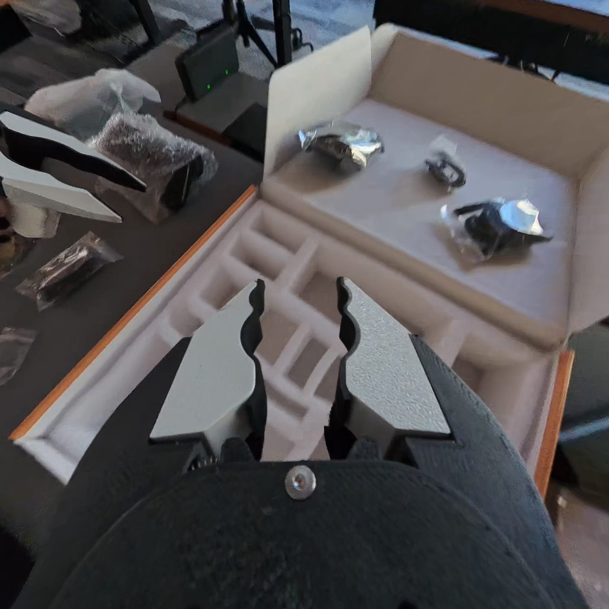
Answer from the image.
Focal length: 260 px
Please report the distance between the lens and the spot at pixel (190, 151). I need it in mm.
The depth of the spot at pixel (190, 151) is 348 mm.
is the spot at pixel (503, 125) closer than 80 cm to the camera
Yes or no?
Yes.
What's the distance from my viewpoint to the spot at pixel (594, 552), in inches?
The distance between the lens and the spot at pixel (594, 552) is 8.9 in.
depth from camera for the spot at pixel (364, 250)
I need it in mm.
The spot at pixel (364, 250) lies at roughly 261 mm from the camera.
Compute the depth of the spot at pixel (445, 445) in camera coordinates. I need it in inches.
The spot at pixel (445, 445) lies at roughly 2.4 in from the camera.
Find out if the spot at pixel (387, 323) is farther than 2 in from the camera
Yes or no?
Yes.
